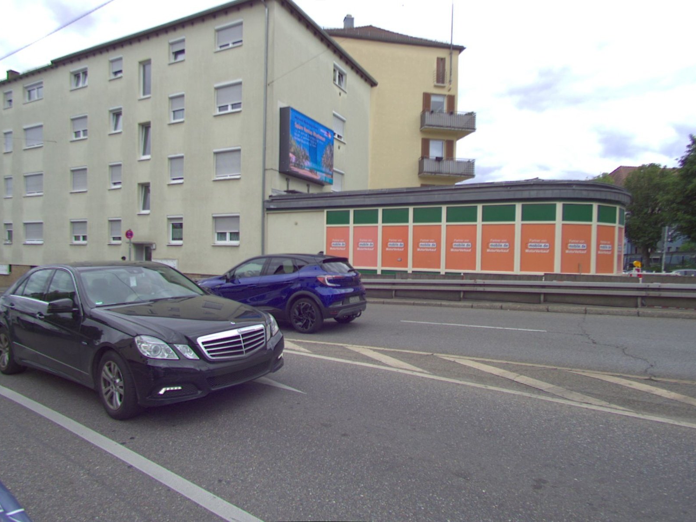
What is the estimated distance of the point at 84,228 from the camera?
78.4ft

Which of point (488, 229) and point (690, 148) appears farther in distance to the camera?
point (690, 148)

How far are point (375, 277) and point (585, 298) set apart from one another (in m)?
6.57

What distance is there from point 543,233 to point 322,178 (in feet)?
35.1

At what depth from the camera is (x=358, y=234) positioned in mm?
16453

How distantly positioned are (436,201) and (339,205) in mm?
3701

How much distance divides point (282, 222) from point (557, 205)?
397 inches

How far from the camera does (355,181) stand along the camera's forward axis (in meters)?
25.9

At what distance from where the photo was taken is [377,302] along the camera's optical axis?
26.2ft

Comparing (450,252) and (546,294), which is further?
(450,252)

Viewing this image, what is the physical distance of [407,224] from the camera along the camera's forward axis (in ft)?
51.2

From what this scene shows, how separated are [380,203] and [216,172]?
8.35 meters

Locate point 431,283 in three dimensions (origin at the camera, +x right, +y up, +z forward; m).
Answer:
(2.51, -0.67, 13.24)

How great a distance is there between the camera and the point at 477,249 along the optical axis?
14.6 metres

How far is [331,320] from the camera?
8.06 m

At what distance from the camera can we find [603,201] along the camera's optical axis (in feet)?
46.3

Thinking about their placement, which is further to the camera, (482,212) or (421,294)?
(482,212)

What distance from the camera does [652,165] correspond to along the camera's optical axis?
45.3 metres

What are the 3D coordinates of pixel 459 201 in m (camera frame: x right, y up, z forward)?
(3.73, 1.94, 14.87)

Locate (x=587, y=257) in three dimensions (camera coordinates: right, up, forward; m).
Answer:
(7.40, 0.10, 13.94)

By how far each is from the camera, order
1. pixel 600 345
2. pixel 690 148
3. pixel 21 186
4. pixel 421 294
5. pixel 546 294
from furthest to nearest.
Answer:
1. pixel 690 148
2. pixel 21 186
3. pixel 421 294
4. pixel 546 294
5. pixel 600 345

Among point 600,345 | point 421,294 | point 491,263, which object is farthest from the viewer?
point 491,263

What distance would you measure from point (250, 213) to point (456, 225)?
346 inches
